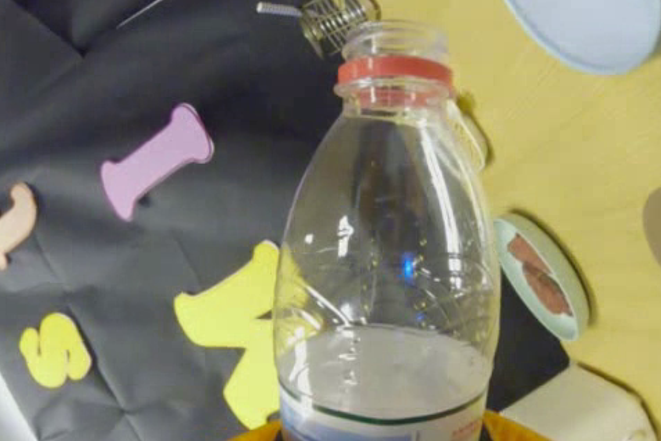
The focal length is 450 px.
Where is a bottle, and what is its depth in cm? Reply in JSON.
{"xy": [388, 290], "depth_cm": 9.9}
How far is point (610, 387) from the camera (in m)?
0.523
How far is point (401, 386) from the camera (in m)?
0.098
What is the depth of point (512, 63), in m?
0.468
